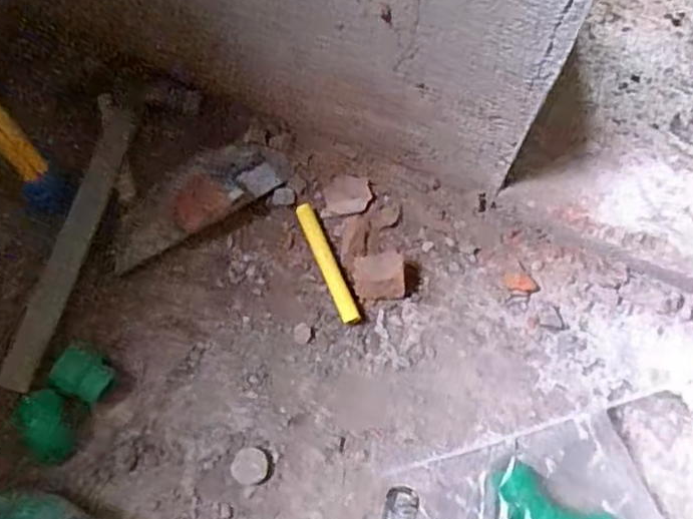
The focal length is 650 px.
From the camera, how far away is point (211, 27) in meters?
0.610

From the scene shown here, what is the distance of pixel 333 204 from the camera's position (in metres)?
0.636

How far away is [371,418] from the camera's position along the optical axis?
580 mm

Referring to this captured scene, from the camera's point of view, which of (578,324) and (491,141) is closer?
(491,141)

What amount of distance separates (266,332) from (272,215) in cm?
11.5

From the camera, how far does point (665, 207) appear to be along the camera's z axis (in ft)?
1.950

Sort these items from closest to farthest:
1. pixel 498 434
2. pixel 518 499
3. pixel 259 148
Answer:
pixel 518 499 < pixel 498 434 < pixel 259 148

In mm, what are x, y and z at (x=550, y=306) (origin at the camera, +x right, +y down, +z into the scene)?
(189, 43, 613)

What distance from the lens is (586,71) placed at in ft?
2.083

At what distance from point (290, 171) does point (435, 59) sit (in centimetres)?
21.0

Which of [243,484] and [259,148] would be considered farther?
[259,148]

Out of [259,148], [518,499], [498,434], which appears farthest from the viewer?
[259,148]

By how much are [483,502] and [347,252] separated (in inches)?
9.73

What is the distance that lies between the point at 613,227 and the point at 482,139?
5.94 inches

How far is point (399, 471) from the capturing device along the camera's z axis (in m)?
0.565

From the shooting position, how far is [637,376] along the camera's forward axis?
590 millimetres

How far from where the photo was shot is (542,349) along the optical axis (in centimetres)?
59.9

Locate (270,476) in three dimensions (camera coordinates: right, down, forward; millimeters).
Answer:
(-66, 186, 558)

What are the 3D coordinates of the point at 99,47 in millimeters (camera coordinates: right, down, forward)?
(-221, -190, 581)

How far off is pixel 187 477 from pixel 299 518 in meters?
0.102

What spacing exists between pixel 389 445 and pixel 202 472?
16.4 cm

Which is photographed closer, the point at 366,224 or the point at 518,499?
the point at 518,499

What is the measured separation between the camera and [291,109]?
64.2 centimetres
